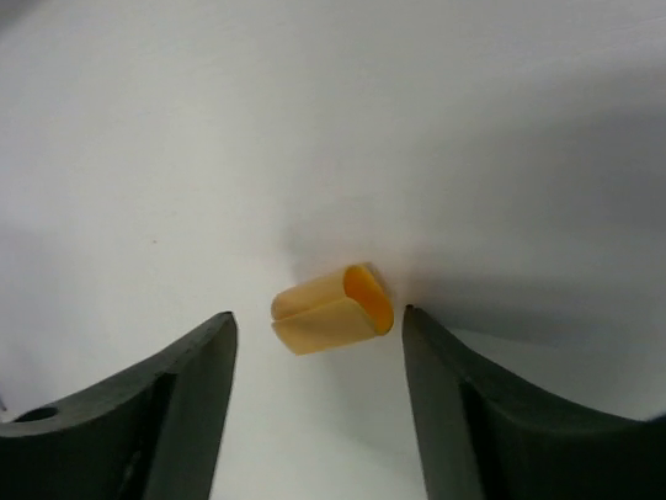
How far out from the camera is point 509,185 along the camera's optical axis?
11.6 centimetres

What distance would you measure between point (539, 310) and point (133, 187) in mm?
182

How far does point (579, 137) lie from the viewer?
4.06 inches

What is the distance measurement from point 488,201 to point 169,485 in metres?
0.095

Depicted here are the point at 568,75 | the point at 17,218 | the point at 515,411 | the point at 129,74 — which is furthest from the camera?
the point at 17,218

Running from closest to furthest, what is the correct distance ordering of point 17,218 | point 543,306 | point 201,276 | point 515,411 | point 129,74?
point 515,411 → point 543,306 → point 129,74 → point 201,276 → point 17,218

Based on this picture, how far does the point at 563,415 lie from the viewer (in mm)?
70

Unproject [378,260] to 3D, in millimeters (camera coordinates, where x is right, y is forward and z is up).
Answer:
(14, 150, -3)

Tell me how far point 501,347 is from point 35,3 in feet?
0.790

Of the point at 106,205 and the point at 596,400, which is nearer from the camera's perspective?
the point at 596,400

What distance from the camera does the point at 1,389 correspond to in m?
0.597

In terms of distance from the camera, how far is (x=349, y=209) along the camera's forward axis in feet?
0.492

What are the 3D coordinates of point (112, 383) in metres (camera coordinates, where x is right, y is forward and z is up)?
(-0.042, 0.091, -0.025)

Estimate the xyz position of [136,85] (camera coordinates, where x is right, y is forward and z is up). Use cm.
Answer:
(-7.8, 19.4, 6.5)

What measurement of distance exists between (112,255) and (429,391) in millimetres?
211

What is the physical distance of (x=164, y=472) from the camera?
0.286 feet

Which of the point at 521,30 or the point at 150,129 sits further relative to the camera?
the point at 150,129

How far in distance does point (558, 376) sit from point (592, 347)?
1.3 centimetres

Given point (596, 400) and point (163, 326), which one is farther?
point (163, 326)

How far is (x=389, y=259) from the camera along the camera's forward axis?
0.147 meters

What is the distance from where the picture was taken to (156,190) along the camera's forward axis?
0.213 m

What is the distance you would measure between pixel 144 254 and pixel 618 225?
8.18 inches

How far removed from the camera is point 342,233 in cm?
15.5
